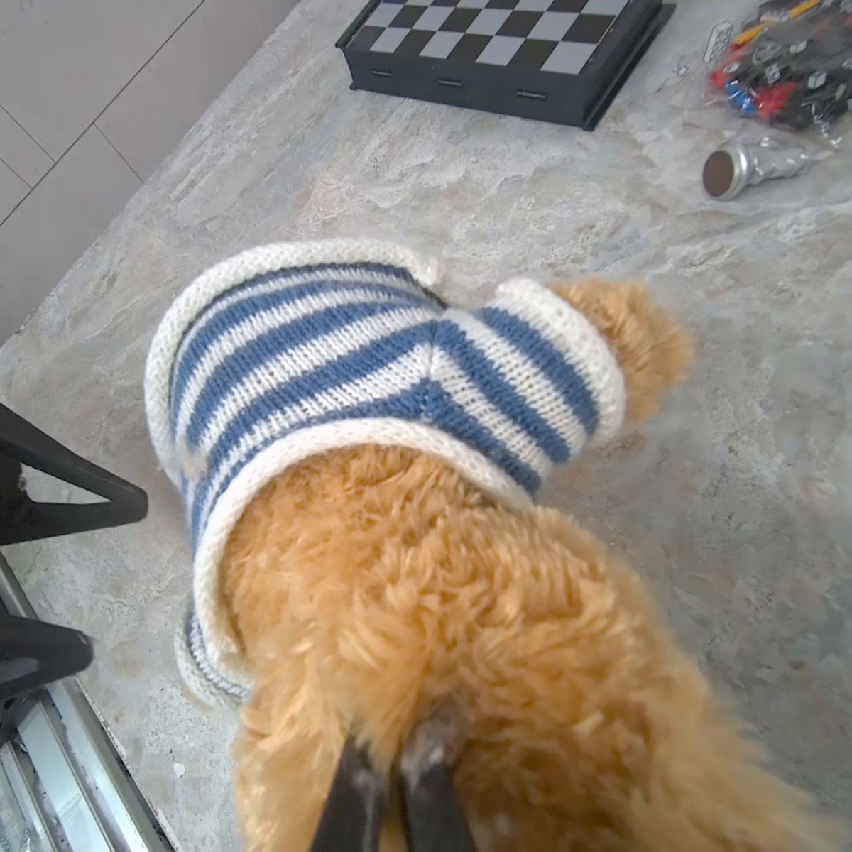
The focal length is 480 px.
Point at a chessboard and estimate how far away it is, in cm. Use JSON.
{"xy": [540, 60], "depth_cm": 34.4}
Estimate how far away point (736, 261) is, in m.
0.28
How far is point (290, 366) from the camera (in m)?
0.12
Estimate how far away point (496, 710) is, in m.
0.08
